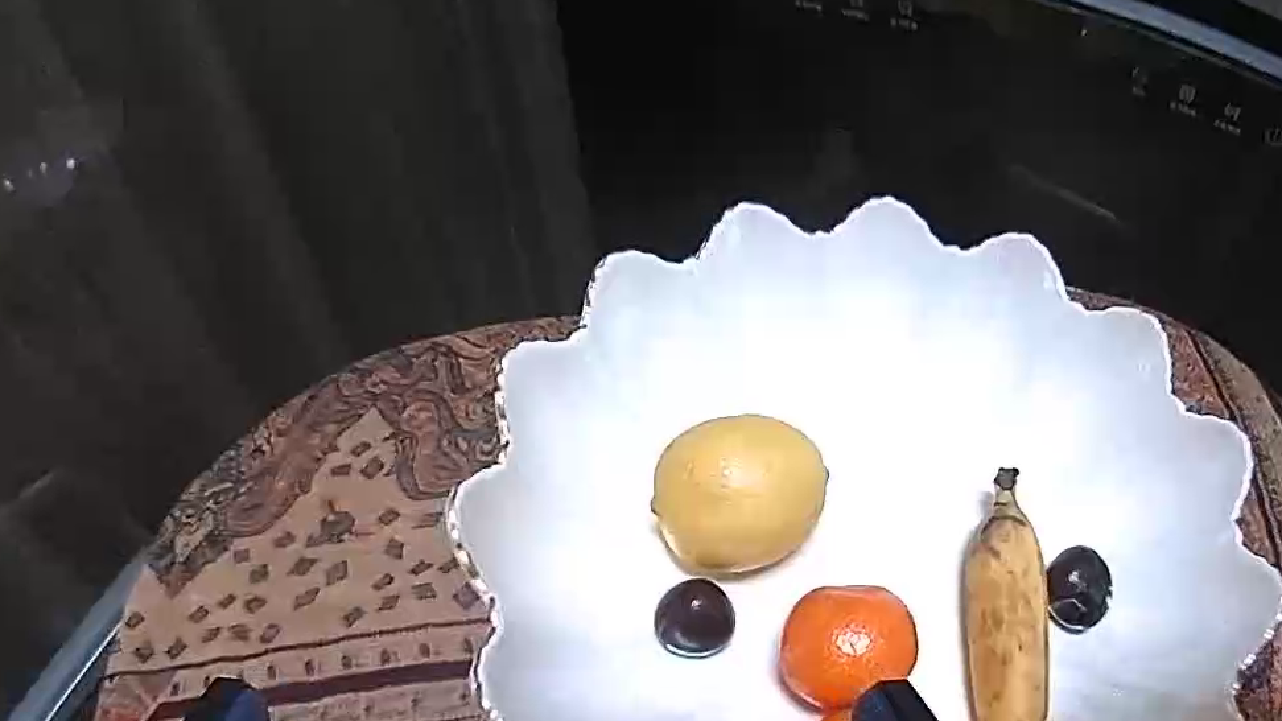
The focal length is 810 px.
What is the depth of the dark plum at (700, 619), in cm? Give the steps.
Real size ≈ 2.7 cm
Edges: (654, 619), (734, 619)
Apparent size = 734 - 654 = 80 px
Depth = focal length * real size / apparent size = 810 * 2.7 / 80 = 27.3 cm
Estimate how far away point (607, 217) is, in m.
0.604
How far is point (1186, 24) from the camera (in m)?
0.266
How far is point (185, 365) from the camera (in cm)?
39.6
